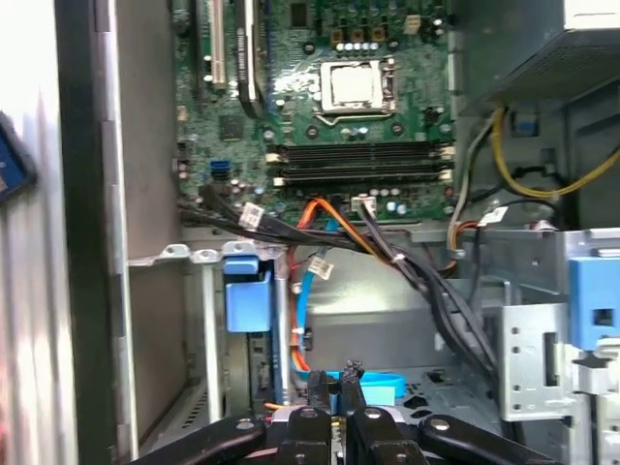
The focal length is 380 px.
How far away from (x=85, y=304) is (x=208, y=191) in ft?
0.423

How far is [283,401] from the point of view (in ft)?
0.691

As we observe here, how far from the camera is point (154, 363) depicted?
0.271 m

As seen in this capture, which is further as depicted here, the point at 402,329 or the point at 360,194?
the point at 402,329

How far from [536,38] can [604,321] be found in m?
0.163

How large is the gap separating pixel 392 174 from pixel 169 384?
0.242 metres

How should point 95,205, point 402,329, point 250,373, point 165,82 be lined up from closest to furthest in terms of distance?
point 95,205
point 250,373
point 165,82
point 402,329

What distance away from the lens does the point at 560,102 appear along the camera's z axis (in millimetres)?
321

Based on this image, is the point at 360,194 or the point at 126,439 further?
the point at 360,194

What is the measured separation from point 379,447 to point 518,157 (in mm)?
336

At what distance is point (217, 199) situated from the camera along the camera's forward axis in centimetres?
28.1

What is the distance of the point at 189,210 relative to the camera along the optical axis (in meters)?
0.303

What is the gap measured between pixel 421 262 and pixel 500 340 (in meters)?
0.096

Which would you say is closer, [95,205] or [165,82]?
[95,205]

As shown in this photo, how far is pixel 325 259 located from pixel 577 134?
24.9 centimetres

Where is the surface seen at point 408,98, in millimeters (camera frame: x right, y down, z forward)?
(87, -123, 339)

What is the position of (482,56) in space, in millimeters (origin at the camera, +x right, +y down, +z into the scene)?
(135, -140, 296)

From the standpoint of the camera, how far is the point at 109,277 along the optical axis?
0.187m

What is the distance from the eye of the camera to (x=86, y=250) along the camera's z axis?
183 millimetres

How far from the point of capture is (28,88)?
35.4 cm

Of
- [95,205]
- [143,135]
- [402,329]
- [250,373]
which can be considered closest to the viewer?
[95,205]

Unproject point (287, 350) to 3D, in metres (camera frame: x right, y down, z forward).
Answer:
(-0.013, 0.064, 0.215)

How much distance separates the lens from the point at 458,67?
0.344 m
